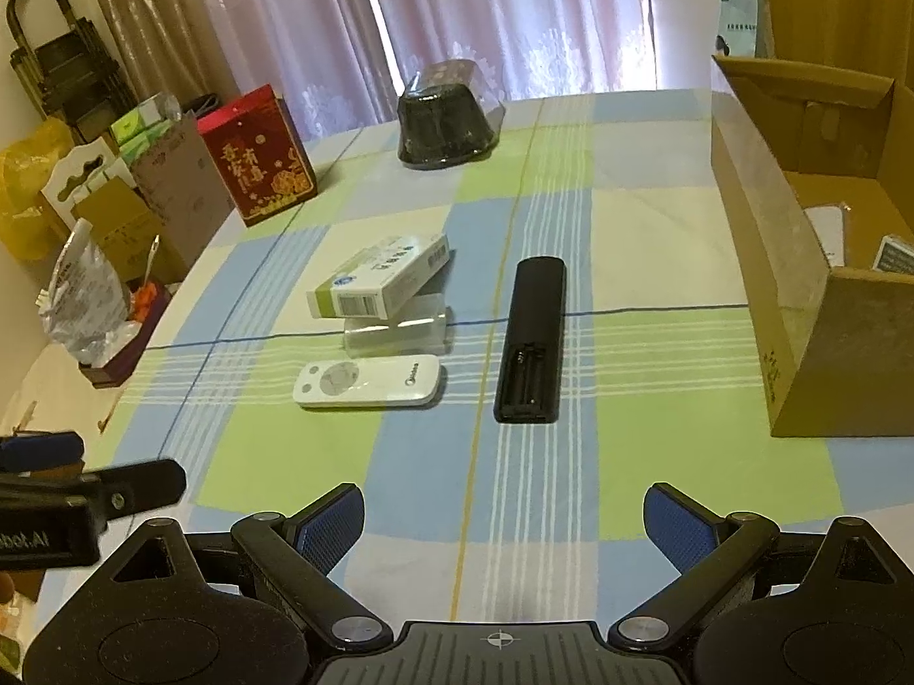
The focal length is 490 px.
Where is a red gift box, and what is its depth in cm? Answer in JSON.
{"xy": [256, 153], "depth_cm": 49.4}
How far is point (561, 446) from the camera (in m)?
0.29
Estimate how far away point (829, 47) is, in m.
0.48
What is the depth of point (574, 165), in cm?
49.6
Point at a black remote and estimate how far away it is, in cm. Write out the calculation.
Location: (530, 338)
Edges: (504, 338), (564, 342)
Apparent span = √((564 − 504)² + (342 − 338)²) = 60 px
Physical span ≈ 4.1 cm
Distance from the camera = focal length × physical span ÷ apparent span = 490 × 4.1 ÷ 60 = 33.5 cm
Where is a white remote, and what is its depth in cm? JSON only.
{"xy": [369, 383], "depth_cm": 33.5}
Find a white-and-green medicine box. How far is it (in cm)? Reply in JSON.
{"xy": [381, 278], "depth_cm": 33.8}
